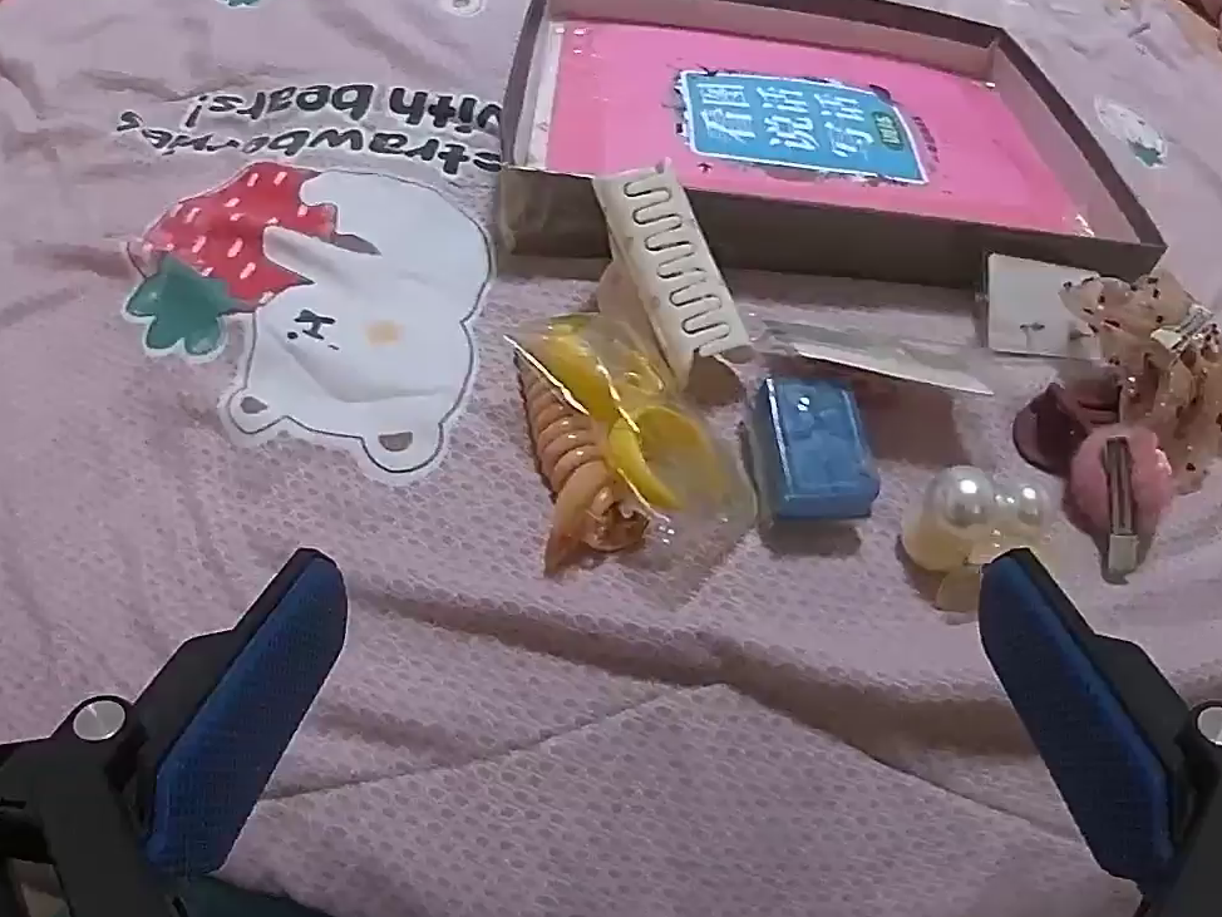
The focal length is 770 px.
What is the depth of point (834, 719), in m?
0.181
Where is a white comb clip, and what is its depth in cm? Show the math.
Pixel: (655, 237)
Edges: (627, 174), (709, 357)
Size in pixels = sqrt((709 - 627)**2 + (357 - 174)**2) = 201 px
True size ~ 6.5 cm
Depth = focal length * true size / size in pixels = 770 * 6.5 / 201 = 24.9 cm
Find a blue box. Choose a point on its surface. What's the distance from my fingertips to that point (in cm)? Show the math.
Where the fingertips would meet: at (656, 550), depth ~ 13.1 cm
Blue box: at (816, 469), depth ~ 21.3 cm
Forward = object depth - fingertip depth = 21.3 - 13.1 = 8.2 cm
Right of the fingertips ~ 4.5 cm
Down from the fingertips ~ -0.1 cm
Total distance = sqrt(forward**2 + right**2 + down**2) = sqrt(8.2**2 + 4.5**2 + (-0.1)**2) = 9.4 cm
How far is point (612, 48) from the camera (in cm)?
41.6
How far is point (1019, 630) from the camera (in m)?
0.095
